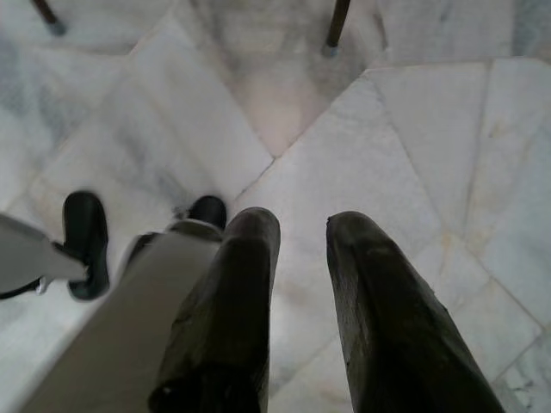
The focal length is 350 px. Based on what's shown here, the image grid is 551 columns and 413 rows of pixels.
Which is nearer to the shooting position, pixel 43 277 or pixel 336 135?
pixel 43 277

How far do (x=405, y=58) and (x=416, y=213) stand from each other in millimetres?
291

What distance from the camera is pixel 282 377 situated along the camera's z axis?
27.06 inches

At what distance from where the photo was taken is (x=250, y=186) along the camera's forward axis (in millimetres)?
639

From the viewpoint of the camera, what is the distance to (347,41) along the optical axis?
0.621m

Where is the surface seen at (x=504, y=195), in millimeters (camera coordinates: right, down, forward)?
(453, -17, 678)

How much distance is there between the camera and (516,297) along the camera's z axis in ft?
2.323

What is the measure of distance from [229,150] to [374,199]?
0.288 meters

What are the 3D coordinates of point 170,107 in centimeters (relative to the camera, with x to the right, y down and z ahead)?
(-18.4, -17.2, 61.4)

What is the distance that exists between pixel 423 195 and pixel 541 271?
12.02 inches

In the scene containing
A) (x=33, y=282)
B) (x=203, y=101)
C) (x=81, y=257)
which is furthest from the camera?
(x=203, y=101)

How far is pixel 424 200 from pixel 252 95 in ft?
1.246

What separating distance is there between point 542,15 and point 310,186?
0.539m

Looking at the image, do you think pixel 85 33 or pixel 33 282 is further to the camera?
pixel 85 33

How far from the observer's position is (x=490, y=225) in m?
0.683

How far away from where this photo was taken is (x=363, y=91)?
0.632 metres

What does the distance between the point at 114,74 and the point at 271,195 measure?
348 millimetres

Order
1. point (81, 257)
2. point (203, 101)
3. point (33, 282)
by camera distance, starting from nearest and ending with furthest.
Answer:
point (33, 282) < point (81, 257) < point (203, 101)

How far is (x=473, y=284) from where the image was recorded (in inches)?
27.54

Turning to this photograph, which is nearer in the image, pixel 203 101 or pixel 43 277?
pixel 43 277

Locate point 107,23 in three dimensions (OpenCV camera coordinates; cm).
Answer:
(-28.6, -31.1, 59.3)

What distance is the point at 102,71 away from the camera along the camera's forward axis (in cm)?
60.1

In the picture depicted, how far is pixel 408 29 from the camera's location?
62.8 cm
